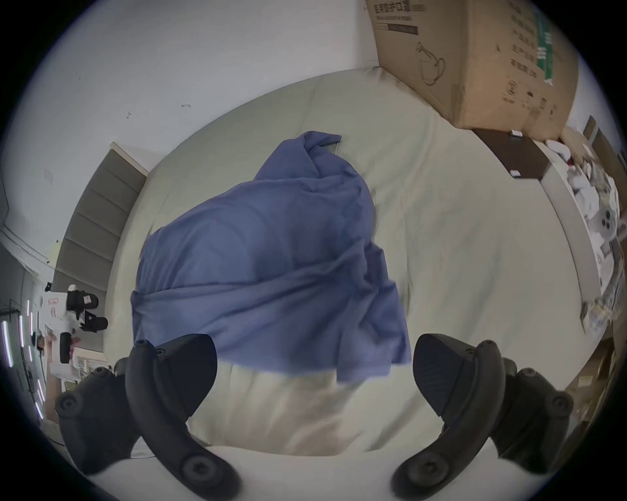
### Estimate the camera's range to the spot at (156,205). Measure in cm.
Maybe 53 centimetres.

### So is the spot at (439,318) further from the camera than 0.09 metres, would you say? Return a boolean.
true

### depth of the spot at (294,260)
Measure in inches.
Depth: 10 inches.

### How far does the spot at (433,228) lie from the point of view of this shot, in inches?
About 9 inches.

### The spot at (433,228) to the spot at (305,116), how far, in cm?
Best guess: 43 centimetres.

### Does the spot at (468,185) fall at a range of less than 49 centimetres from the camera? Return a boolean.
true

